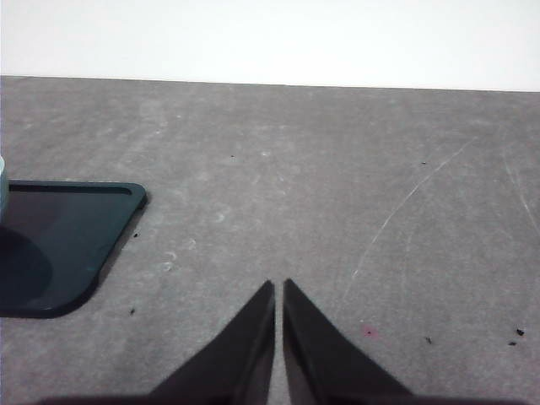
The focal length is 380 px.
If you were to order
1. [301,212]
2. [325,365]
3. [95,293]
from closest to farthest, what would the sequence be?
1. [325,365]
2. [95,293]
3. [301,212]

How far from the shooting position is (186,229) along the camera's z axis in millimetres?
331

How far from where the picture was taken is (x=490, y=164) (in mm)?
437

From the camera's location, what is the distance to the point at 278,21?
61.3cm

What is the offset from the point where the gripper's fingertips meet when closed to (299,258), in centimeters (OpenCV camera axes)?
(1.7, 1.6, 17.9)

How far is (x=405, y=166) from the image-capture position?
0.43m

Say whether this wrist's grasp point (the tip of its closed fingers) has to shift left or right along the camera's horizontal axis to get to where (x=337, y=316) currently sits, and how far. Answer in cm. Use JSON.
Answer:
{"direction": "right", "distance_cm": 4.0}

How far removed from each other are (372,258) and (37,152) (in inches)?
15.61

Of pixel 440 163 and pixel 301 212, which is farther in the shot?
pixel 440 163

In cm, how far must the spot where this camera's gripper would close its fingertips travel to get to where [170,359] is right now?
13.9

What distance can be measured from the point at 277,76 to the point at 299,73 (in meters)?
0.04

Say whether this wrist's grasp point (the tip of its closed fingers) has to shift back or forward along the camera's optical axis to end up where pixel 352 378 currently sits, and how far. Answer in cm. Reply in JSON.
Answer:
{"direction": "back", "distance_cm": 5.3}

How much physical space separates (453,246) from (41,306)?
1.016ft

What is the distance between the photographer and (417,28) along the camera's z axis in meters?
0.61

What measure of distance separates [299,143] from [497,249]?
249 millimetres

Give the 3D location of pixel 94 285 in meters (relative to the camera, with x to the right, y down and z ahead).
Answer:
(-0.130, 0.060, 0.274)

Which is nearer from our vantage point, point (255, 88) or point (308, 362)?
point (308, 362)

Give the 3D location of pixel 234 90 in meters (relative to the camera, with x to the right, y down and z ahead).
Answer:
(-0.070, -0.187, 0.641)

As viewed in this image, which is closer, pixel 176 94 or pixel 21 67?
pixel 176 94

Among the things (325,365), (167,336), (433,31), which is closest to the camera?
(325,365)

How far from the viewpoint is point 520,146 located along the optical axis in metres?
0.48

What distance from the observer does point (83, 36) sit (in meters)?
0.64

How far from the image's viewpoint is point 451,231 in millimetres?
333

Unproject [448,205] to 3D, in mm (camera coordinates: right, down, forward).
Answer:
(164, 4, 366)

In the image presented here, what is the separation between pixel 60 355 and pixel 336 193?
26.3 cm

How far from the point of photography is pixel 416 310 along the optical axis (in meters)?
0.26

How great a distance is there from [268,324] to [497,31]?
26.88 inches
